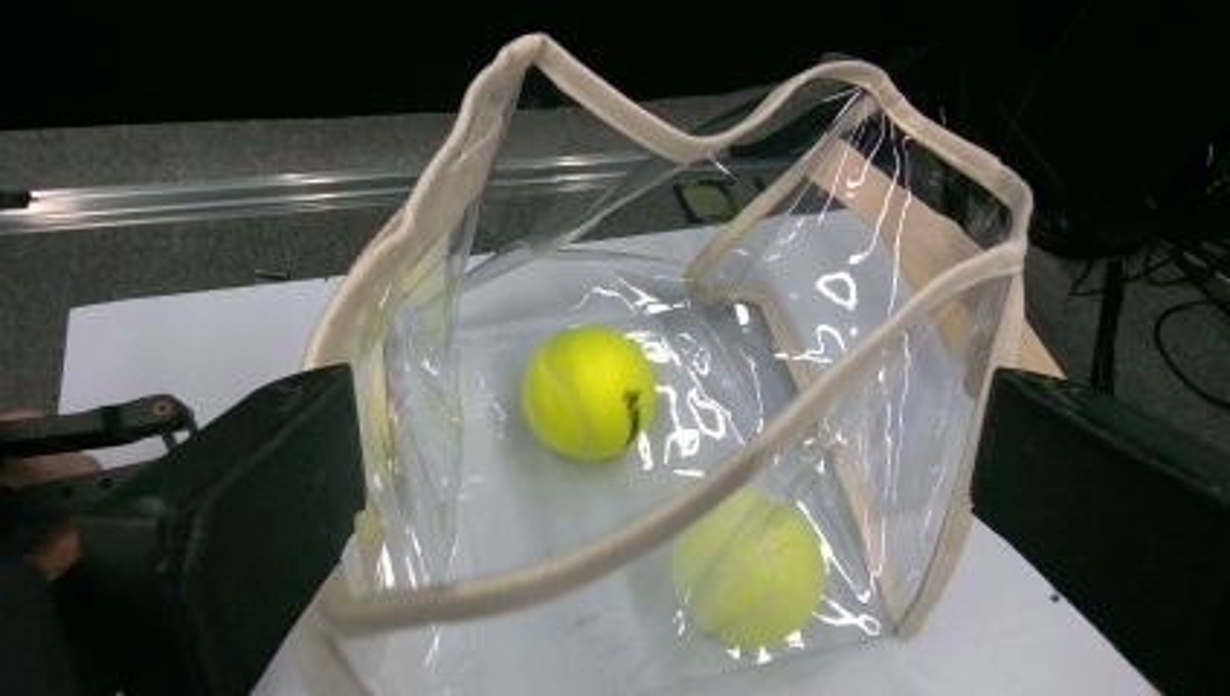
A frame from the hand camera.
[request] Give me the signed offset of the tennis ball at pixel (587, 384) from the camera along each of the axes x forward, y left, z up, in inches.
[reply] 11.6, 0.5, -0.7
